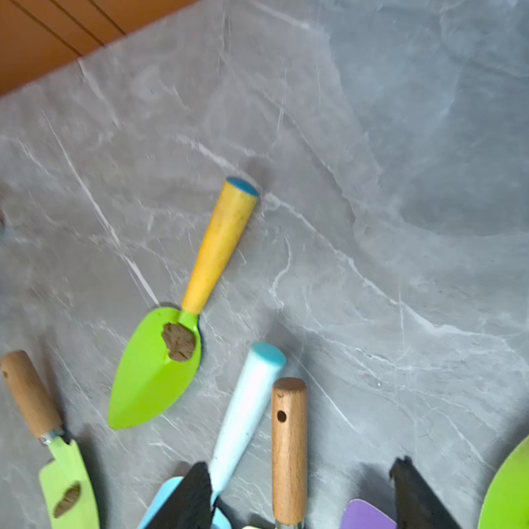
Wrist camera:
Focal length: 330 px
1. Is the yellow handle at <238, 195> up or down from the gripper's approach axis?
up
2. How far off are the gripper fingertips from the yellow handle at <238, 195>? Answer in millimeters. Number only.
176
